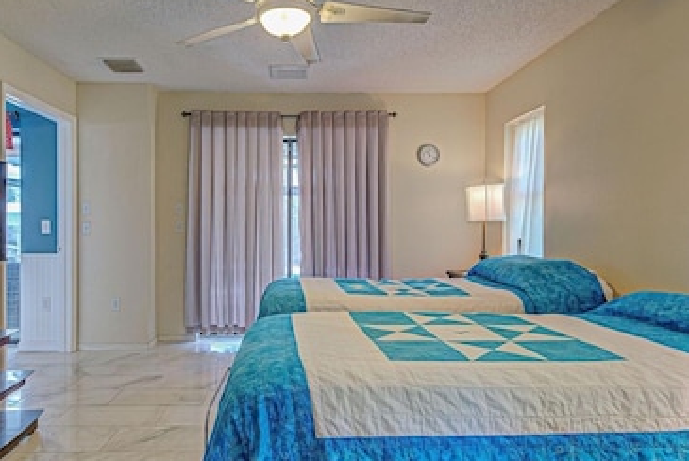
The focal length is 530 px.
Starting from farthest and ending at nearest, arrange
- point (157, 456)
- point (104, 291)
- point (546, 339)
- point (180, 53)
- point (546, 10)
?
point (104, 291), point (180, 53), point (546, 10), point (157, 456), point (546, 339)

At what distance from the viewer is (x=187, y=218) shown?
5058mm

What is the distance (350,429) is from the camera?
1.23 metres

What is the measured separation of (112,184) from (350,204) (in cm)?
213

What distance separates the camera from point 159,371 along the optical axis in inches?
159

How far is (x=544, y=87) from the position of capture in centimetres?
401

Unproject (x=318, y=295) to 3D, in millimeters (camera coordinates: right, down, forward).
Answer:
(-149, 376, 2980)

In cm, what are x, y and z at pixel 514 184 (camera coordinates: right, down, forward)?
(146, -38, 464)

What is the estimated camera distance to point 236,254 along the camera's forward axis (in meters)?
5.04

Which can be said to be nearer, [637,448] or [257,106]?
[637,448]

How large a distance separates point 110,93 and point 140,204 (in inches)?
39.2

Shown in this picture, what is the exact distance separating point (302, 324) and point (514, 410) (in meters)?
1.02

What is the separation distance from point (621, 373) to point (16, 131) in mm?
5393

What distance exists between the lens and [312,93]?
16.9ft

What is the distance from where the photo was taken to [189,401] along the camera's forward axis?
3317 mm

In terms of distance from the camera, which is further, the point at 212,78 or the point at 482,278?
the point at 212,78

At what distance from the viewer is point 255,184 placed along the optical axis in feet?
16.7

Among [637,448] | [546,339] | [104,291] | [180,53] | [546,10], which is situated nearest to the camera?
[637,448]

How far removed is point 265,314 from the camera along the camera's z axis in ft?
9.49

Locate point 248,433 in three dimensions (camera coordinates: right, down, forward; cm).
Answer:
(-23, 48, 122)

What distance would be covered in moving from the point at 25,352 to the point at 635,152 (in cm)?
495

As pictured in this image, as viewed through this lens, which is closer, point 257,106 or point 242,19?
point 242,19

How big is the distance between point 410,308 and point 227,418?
1679mm
